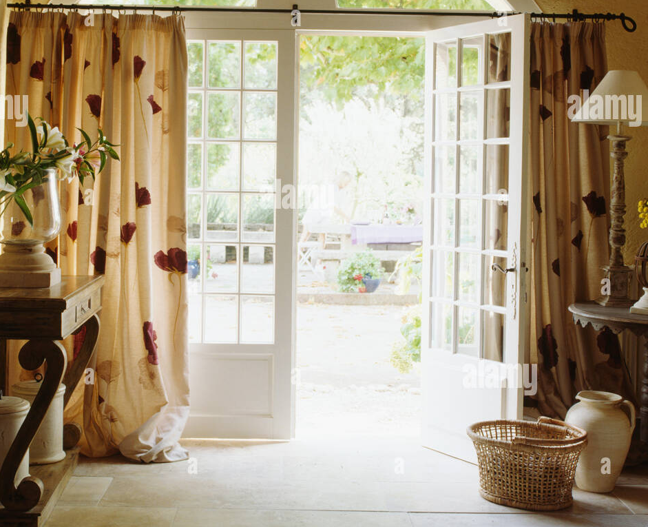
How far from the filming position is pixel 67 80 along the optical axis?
396 centimetres

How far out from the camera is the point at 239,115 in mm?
4212

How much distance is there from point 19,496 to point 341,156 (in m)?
9.01

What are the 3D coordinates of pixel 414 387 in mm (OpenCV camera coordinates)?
(678, 933, 5882)

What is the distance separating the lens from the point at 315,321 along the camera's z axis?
8.29m

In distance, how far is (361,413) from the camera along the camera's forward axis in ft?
16.8

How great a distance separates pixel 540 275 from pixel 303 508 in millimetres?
1795

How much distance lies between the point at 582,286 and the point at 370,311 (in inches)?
188

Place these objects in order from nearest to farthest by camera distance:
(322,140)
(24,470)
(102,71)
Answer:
(24,470) → (102,71) → (322,140)

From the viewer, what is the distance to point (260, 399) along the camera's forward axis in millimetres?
4281

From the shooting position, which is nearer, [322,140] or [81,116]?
[81,116]

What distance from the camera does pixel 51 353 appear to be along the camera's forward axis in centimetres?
299

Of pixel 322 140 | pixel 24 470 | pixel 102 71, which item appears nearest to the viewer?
pixel 24 470

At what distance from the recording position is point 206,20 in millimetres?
4122

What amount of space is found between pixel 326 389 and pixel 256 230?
1.89 meters

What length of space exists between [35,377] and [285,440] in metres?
1.38

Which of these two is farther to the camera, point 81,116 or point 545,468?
point 81,116

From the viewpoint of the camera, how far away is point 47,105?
3970mm

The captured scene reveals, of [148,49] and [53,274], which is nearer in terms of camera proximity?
[53,274]

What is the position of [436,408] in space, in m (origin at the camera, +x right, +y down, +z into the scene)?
(0.61, 0.78, 4.23)

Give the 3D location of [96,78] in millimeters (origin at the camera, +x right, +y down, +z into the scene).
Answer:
(-1203, -974, 3988)

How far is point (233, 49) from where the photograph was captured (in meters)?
4.18

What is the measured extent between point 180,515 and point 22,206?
1448 mm
